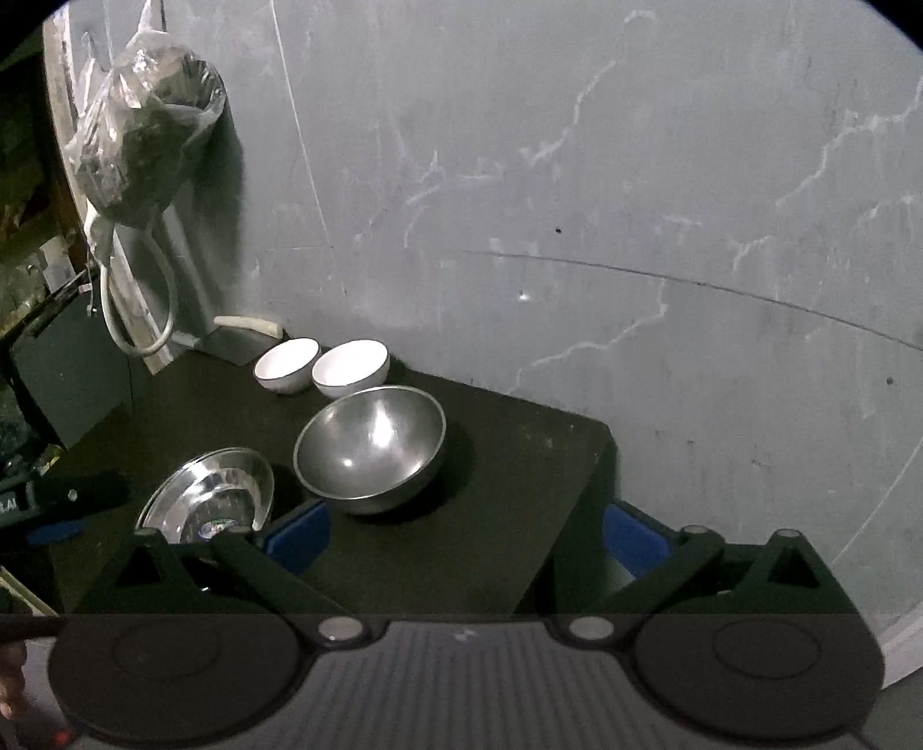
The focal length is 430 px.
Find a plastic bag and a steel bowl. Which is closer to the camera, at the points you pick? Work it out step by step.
Plastic bag: pixel (171, 102), depth ≈ 31.2 cm
Steel bowl: pixel (370, 449), depth ≈ 37.2 cm
Depths: 31.2 < 37.2
Answer: plastic bag
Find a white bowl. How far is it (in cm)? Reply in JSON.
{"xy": [283, 371], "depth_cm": 49.8}
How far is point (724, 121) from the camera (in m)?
0.184
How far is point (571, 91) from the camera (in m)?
0.224
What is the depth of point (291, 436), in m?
0.417
